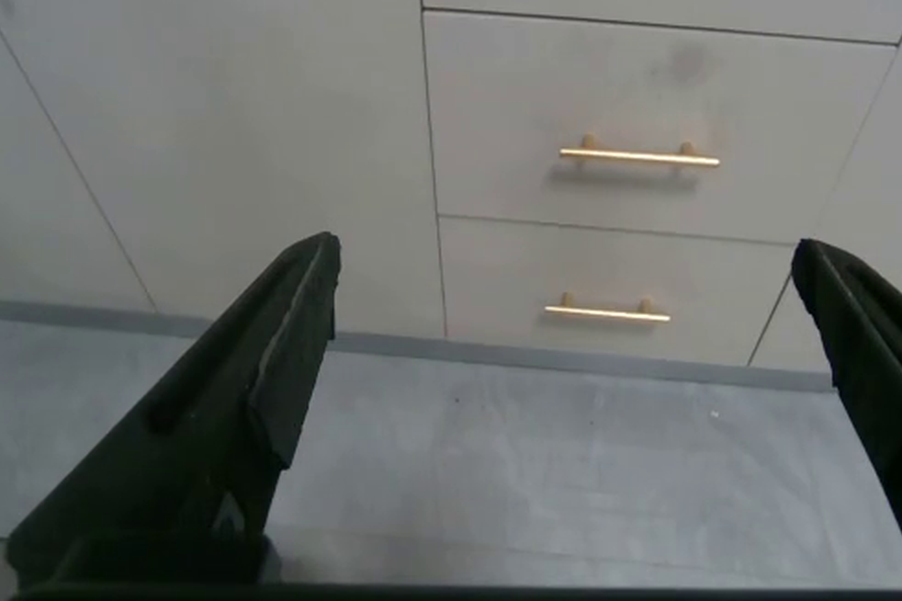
What is the maximum extent of the drawer at <542, 83> in cm? Return JSON.
Answer:
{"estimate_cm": 40.6}
